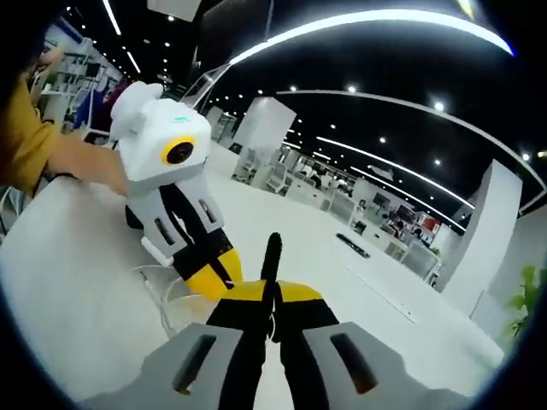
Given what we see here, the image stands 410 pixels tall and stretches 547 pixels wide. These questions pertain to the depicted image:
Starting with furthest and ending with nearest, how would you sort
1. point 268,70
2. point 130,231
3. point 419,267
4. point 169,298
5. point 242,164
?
point 242,164 > point 268,70 > point 419,267 > point 130,231 > point 169,298

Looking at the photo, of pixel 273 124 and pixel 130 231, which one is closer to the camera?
pixel 130 231

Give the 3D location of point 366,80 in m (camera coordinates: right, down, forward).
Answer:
(1.520, -1.988, 2.128)

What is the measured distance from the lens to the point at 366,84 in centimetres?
222.6

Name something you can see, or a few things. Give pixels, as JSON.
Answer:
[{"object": "strap", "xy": [273, 252]}, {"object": "sleeve", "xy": [26, 141]}]

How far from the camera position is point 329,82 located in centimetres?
276.8

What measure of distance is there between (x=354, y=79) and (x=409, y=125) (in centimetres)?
139.9

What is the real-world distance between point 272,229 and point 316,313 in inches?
13.34

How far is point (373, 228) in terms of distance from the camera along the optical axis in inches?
86.19

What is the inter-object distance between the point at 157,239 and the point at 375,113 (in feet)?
13.060

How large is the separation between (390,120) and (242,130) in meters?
3.813

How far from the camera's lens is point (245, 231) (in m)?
0.334

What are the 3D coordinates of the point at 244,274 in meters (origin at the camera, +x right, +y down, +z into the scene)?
(-0.035, 0.088, 0.211)

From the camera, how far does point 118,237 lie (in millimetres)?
144

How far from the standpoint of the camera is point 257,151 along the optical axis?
168.54 inches

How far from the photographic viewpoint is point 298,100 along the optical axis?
13.769 feet

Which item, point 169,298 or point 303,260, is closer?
point 169,298

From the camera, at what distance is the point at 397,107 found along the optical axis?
2.281 metres
